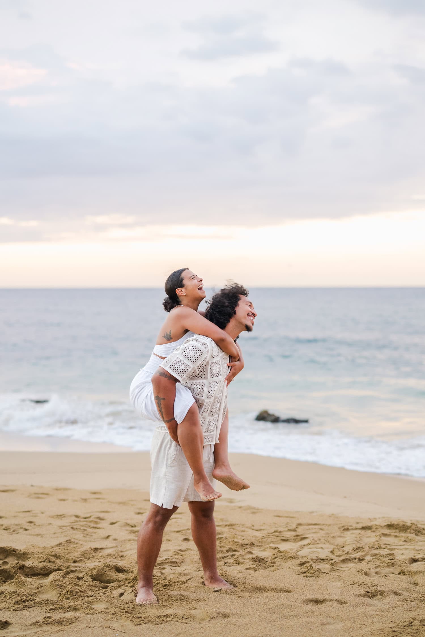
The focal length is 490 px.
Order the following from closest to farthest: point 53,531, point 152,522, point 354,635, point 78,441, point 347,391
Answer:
point 354,635
point 152,522
point 53,531
point 78,441
point 347,391

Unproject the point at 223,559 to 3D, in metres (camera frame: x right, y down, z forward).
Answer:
(0.08, 1.84, 3.76)

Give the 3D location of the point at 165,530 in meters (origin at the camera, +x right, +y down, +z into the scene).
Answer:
(-0.45, 2.03, 4.69)

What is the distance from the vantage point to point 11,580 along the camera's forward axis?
10.4ft

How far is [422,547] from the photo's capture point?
3988 mm

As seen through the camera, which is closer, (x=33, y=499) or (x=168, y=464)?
(x=168, y=464)

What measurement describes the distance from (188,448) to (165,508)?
442 mm

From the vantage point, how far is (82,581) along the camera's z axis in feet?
10.5

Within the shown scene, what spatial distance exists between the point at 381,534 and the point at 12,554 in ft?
10.2

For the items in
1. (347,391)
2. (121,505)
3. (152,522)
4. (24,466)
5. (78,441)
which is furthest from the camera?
(347,391)

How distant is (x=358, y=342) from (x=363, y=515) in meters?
24.3

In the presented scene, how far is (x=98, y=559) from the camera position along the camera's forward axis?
3697 millimetres

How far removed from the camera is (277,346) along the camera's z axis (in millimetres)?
27422

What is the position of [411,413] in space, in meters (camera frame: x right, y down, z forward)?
(4.89, 2.34, 12.10)

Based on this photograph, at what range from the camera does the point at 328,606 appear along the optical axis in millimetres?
2848

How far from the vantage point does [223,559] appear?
3.77 m

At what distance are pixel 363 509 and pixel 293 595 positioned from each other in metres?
2.90

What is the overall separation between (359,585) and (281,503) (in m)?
2.67

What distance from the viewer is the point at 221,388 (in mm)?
3135

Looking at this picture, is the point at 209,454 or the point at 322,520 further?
the point at 322,520

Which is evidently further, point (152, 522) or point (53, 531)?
point (53, 531)

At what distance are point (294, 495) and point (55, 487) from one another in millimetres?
2980

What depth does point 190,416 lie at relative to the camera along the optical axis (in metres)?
2.87
